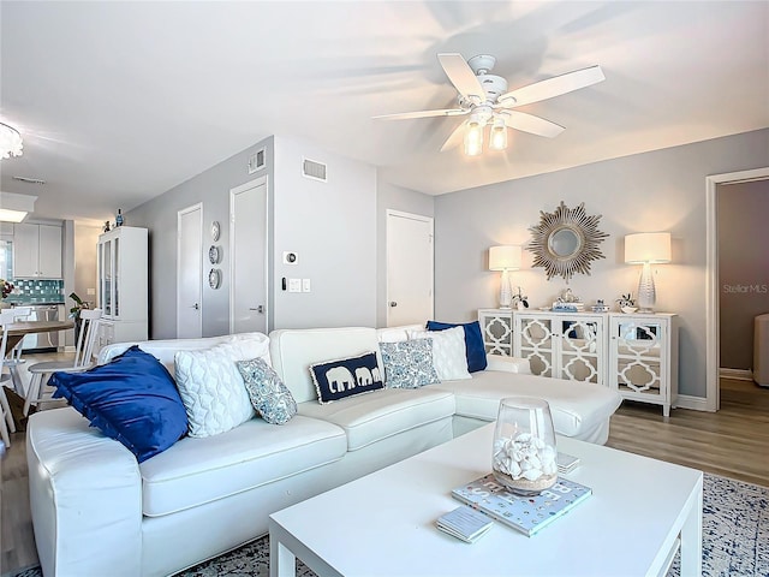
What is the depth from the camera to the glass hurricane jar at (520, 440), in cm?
136.0
